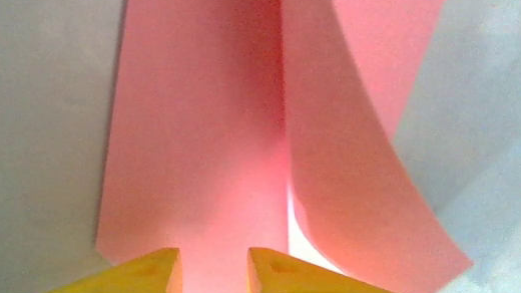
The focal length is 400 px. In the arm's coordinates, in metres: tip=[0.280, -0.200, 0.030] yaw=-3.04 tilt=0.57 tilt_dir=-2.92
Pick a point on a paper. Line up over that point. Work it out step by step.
Paper: pixel (196, 131)
Where the gripper would land: (188, 239)
Gap right in the image ≈ 0.003 m
Gap up in the image ≈ 0.030 m
Image right, in the arm's axes = (cos(yaw), sin(yaw)) = (cos(-3.04), sin(-3.04)) = (-0.995, -0.101)
Image up, in the arm's axes = (-sin(yaw), cos(yaw)) = (0.101, -0.995)
Move = gap right * image right + gap up * image up = 0.003 * (-0.995, -0.101) + 0.030 * (0.101, -0.995) = (0.000, -0.030) m
Goal = tip + move = (0.280, -0.200) + (0.000, -0.030) = (0.280, -0.230) m
Distance to move = sqrt(0.000^2 + (-0.030)^2) = 0.030 m
Lined up already (within 0.02 m)? 0.030 >= 0.02, so no
